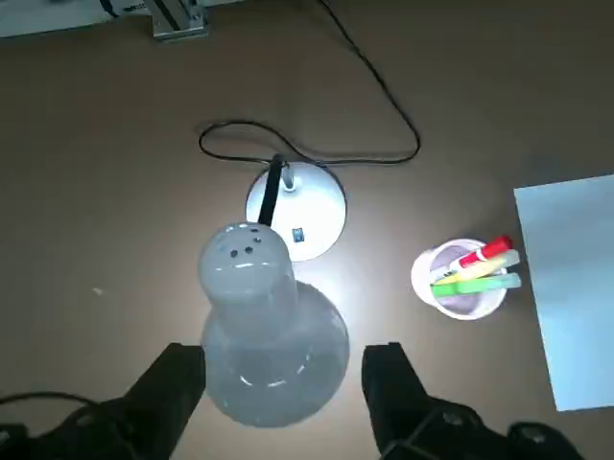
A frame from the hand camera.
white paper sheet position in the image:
(576, 288)
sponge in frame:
False.
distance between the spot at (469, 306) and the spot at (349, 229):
18 cm.
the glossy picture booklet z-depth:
Not visible.
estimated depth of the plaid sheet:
Not found.
